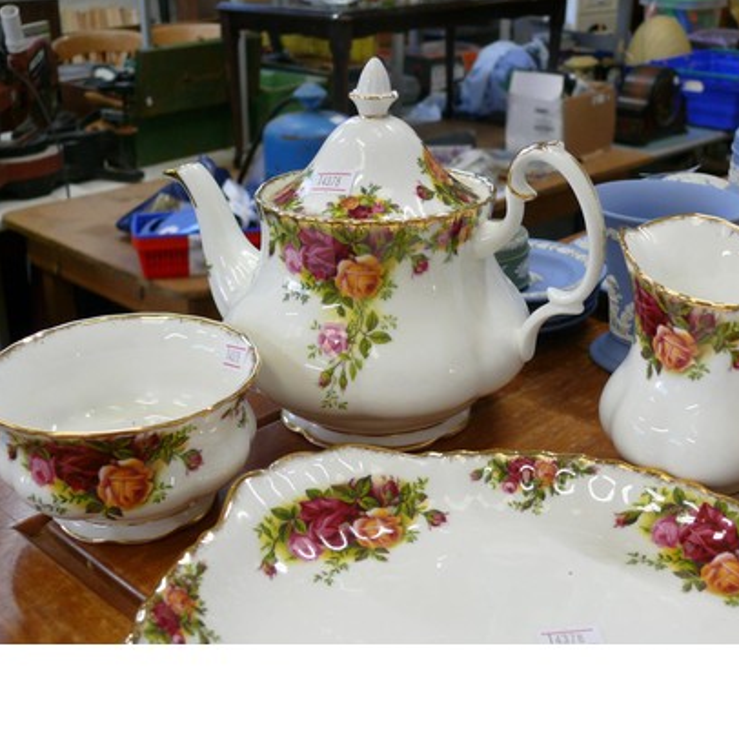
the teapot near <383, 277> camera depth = 812 mm
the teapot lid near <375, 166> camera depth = 822 mm
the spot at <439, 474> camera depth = 800 mm
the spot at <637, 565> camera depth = 775 mm
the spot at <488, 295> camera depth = 840 mm
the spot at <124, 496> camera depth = 764 mm
